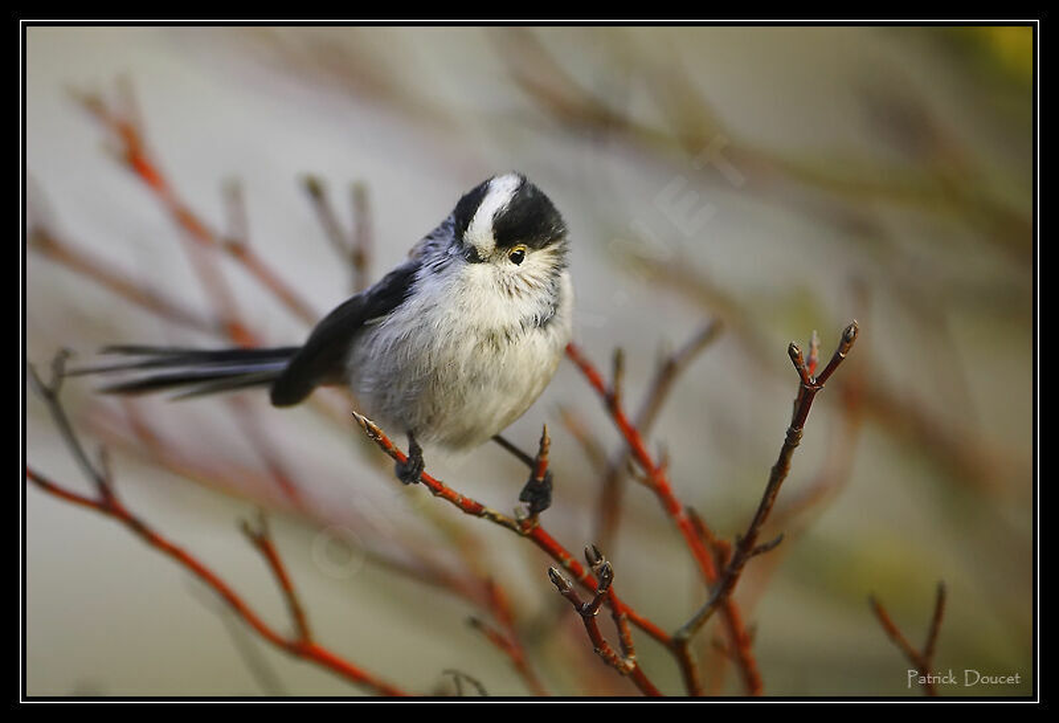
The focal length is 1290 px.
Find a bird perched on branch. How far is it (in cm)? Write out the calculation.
Position in the image: (417, 333)
Edge pixels: (72, 372), (572, 289)
Span in the image = √((572 − 72)² + (372 − 289)²) = 507 px
Real span ≈ 10.8 cm
Depth = focal length × real span / span in the image = 1290 × 10.8 / 507 = 27.5 cm
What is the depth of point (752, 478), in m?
0.36
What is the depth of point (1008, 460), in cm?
34.3
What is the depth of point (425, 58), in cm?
35.7
